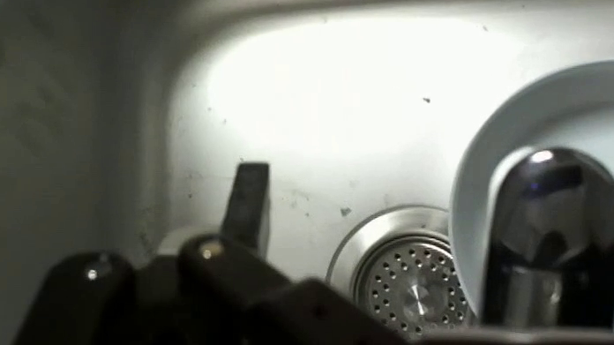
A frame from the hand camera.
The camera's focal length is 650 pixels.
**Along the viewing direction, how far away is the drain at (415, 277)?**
approximately 16 inches

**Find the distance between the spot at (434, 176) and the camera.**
approximately 16 inches

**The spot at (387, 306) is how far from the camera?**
approximately 16 inches

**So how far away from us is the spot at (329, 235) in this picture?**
approximately 17 inches

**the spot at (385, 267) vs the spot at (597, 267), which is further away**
the spot at (385, 267)

